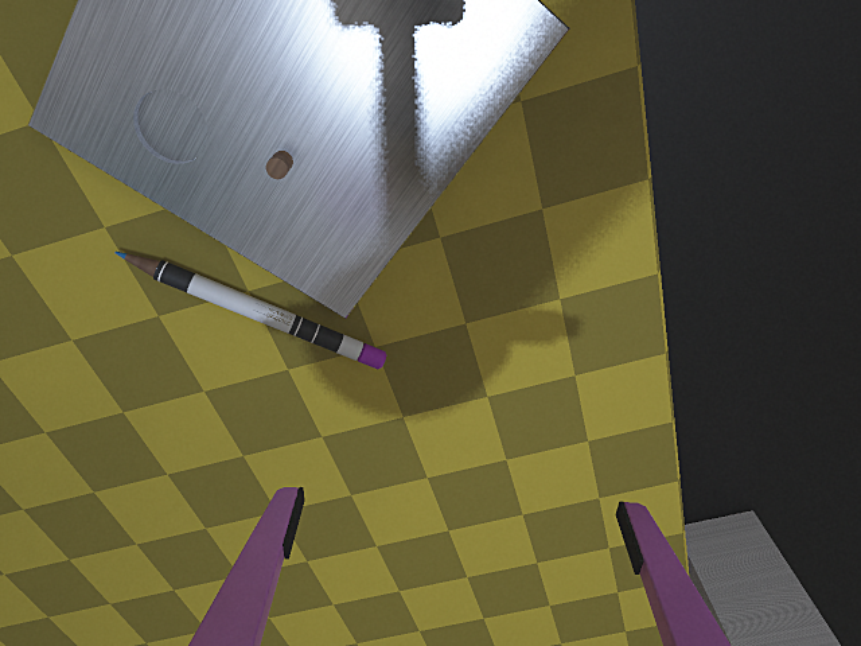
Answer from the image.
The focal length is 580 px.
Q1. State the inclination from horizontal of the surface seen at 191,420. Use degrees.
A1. 0 deg.

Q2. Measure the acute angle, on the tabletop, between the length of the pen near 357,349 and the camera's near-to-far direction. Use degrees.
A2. 60 deg.

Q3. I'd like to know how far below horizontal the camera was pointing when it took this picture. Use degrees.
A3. 60 deg.

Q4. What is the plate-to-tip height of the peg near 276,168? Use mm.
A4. 10 mm.

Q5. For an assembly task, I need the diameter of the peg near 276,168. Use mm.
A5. 7 mm.

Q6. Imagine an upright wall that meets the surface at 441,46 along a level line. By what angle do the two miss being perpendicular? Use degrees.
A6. 0 deg.

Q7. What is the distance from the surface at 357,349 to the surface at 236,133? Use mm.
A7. 92 mm.

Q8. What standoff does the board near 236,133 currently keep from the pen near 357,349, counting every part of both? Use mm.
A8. 11 mm.

